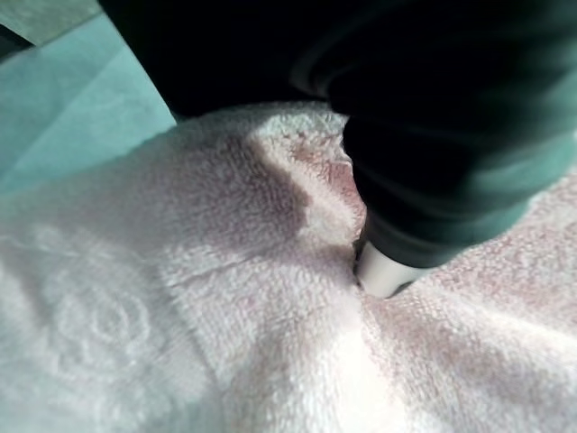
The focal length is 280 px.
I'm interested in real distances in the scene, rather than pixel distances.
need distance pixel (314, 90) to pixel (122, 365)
Best guess: 0.128 m.
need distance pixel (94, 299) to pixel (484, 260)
Best guess: 0.156 m.
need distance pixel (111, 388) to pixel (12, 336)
Best guess: 0.050 m.
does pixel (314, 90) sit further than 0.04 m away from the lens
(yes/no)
yes
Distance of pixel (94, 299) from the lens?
About 0.123 m from the camera.
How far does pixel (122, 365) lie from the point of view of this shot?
Pixel (122, 365) sits about 0.118 m away.
